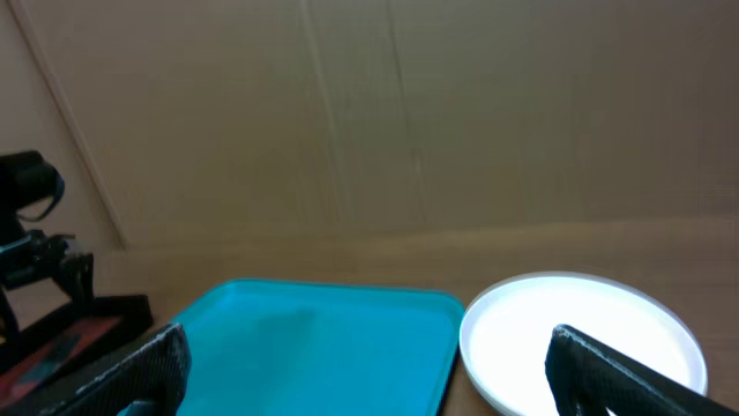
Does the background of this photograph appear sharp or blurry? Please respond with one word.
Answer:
Blurry
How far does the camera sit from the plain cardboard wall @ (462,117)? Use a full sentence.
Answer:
Measured from the camera, the plain cardboard wall @ (462,117) is 58.1 cm away.
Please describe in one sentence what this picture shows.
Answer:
The picture shows a teal tray and a round white dish on a brown surface in front of a plain tan wall, with black mechanical equipment at the left and dark gripper fingers at the lower edge.
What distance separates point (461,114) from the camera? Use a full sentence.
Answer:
The image puts point (461,114) at a depth of 57.9 cm.
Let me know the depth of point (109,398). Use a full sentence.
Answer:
From where the picture was taken, point (109,398) is about 6.7 cm away.
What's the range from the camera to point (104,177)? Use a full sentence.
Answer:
The camera sees point (104,177) at a depth of 93.8 cm.
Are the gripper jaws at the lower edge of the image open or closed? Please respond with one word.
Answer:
Open
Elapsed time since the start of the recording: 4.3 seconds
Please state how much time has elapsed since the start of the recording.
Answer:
The elapsed time is 4.3 seconds.
